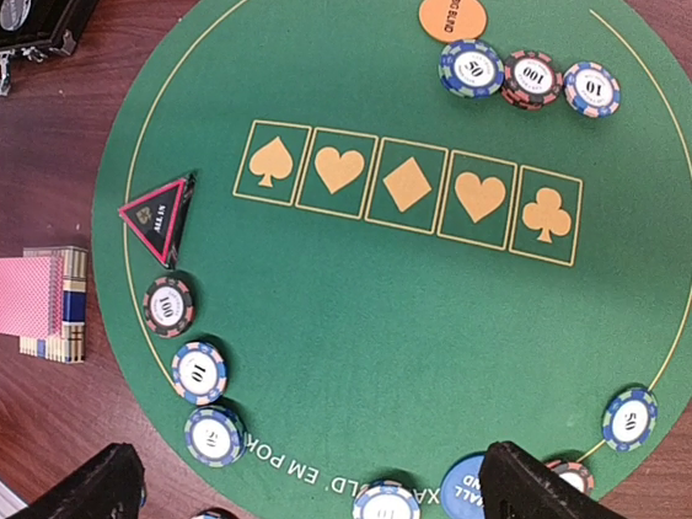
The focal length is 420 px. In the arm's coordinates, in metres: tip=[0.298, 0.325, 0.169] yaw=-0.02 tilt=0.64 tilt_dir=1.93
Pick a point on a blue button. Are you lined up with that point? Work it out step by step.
Blue button: pixel (461, 490)
Where the gripper would land if it went straight down: (379, 385)
Offset right in the picture ≈ 0.051 m
Offset up in the picture ≈ -0.068 m
Picture right, in the arm's axes = (cos(yaw), sin(yaw)) = (cos(-0.02), sin(-0.02)) = (1.000, -0.020)
Picture up, in the arm's axes = (-sin(yaw), cos(yaw)) = (0.020, 1.000)
Move = offset right × picture right + offset up × picture up = 0.051 × (1.000, -0.020) + (-0.068) × (0.020, 1.000) = (0.050, -0.069) m
Goal = tip + move = (0.298, 0.325) + (0.050, -0.069) = (0.348, 0.256) m
Length of the move = √(0.050² + (-0.069)²) = 0.085 m
Lined up (within 0.02 m)? 0.085 ≥ 0.02, so no
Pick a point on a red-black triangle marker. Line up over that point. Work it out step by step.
Red-black triangle marker: pixel (155, 215)
Where the gripper would land if it went straight down: (379, 385)
Offset right in the picture ≈ -0.147 m
Offset up in the picture ≈ 0.113 m
Picture right, in the arm's axes = (cos(yaw), sin(yaw)) = (cos(-0.02), sin(-0.02)) = (1.000, -0.020)
Picture up, in the arm's axes = (-sin(yaw), cos(yaw)) = (0.020, 1.000)
Move = offset right × picture right + offset up × picture up = -0.147 × (1.000, -0.020) + 0.113 × (0.020, 1.000) = (-0.145, 0.116) m
Goal = tip + move = (0.298, 0.325) + (-0.145, 0.116) = (0.153, 0.441) m
Length of the move = √((-0.145)² + 0.116²) = 0.186 m
Lined up before the move (within 0.02 m)? 0.186 ≥ 0.02, so no
